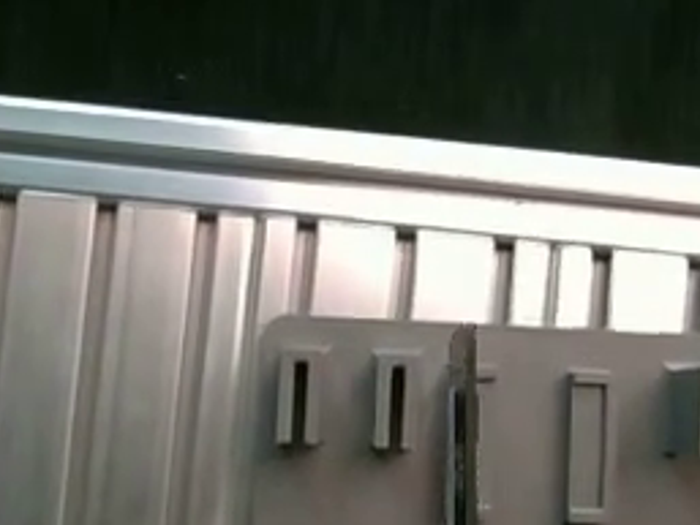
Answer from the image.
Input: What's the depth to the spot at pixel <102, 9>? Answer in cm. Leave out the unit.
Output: 126.0
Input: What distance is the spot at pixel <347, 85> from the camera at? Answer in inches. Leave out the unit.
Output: 49.4
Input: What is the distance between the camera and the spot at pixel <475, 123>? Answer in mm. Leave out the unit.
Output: 1253
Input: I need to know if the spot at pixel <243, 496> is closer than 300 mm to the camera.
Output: No
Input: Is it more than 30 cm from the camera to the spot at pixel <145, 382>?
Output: Yes
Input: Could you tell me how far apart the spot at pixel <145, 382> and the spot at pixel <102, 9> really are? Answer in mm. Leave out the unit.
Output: 922
